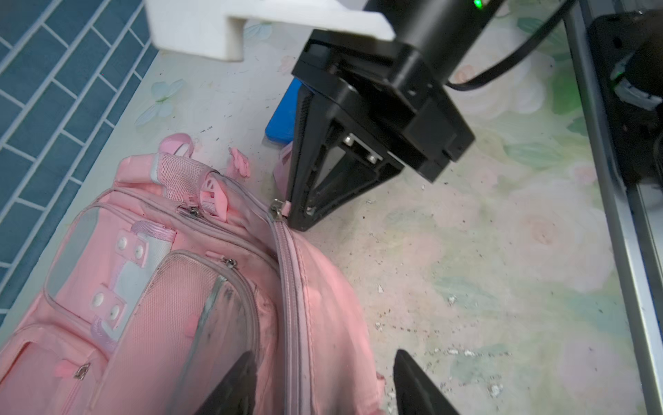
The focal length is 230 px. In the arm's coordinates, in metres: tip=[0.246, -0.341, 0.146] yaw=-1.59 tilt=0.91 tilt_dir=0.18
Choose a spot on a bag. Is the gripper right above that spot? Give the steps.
Bag: pixel (185, 284)
Where the gripper would land: (356, 349)
Error right in the picture ~ -0.123 m
Error up in the picture ~ 0.045 m
Picture right, in the arm's axes = (cos(yaw), sin(yaw)) = (cos(-1.59), sin(-1.59)) = (-0.019, -1.000)
Picture up, in the arm's axes = (-sin(yaw), cos(yaw)) = (1.000, -0.019)
Move = error right * picture right + error up * picture up = -0.123 * (-0.019, -1.000) + 0.045 * (1.000, -0.019) = (0.047, 0.122) m
Goal = tip + move = (0.246, -0.341) + (0.047, 0.122) = (0.293, -0.219) m
Length of the move = sqrt(0.047**2 + 0.122**2) = 0.131 m
Lined up (within 0.02 m)? 0.131 >= 0.02, so no
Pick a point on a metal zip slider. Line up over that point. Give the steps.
Metal zip slider: pixel (79, 375)
Where the gripper would land: (356, 349)
Error right in the picture ~ -0.258 m
Error up in the picture ~ -0.021 m
Picture right, in the arm's axes = (cos(yaw), sin(yaw)) = (cos(-1.59), sin(-1.59)) = (-0.019, -1.000)
Picture up, in the arm's axes = (-sin(yaw), cos(yaw)) = (1.000, -0.019)
Move = error right * picture right + error up * picture up = -0.258 * (-0.019, -1.000) + (-0.021) * (1.000, -0.019) = (-0.016, 0.258) m
Goal = tip + move = (0.246, -0.341) + (-0.016, 0.258) = (0.230, -0.083) m
Length of the move = sqrt((-0.016)**2 + 0.258**2) = 0.258 m
Already lined up (within 0.02 m)? 0.258 >= 0.02, so no
